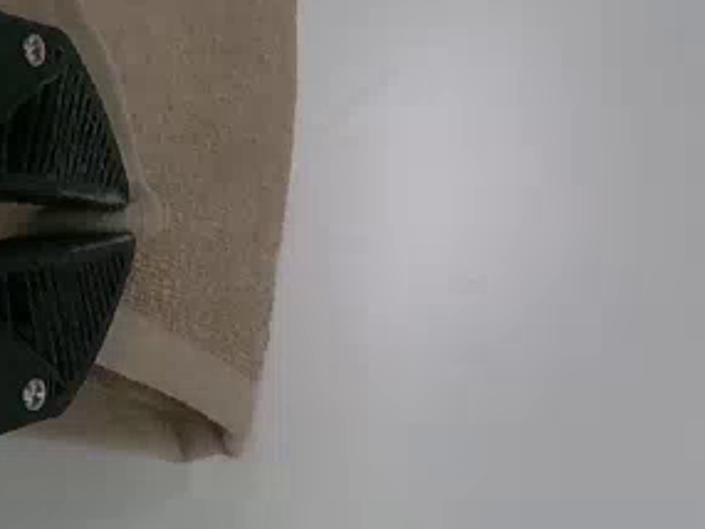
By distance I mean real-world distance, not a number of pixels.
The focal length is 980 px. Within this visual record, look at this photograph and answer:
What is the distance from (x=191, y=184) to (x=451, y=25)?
0.607 feet

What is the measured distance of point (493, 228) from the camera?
41.2cm

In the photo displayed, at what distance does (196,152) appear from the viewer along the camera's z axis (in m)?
0.329

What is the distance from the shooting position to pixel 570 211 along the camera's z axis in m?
0.450

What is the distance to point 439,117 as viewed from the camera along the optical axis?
1.380ft

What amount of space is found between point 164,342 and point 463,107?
0.198 meters

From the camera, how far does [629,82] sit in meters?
0.528

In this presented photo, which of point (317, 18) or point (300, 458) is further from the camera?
point (317, 18)

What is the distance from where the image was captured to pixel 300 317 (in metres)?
0.336

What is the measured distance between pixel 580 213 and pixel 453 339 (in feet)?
0.387

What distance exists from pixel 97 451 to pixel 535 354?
188 mm

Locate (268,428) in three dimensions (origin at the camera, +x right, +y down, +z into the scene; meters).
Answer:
(-0.025, 0.051, 0.311)

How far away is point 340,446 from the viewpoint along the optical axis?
325 millimetres

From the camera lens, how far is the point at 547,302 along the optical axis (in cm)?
41.5

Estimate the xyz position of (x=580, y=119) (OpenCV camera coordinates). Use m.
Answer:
(0.116, -0.074, 0.484)

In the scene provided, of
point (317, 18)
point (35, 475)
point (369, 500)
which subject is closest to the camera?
point (35, 475)

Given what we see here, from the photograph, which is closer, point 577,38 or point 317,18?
point 317,18

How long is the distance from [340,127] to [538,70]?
0.144m

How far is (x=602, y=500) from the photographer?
38.7 cm

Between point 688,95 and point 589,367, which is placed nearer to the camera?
point 589,367

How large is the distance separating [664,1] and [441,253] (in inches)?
11.98

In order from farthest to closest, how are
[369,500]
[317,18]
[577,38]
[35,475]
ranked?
1. [577,38]
2. [317,18]
3. [369,500]
4. [35,475]

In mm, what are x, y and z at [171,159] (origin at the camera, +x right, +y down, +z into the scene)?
(-57, -34, 321)
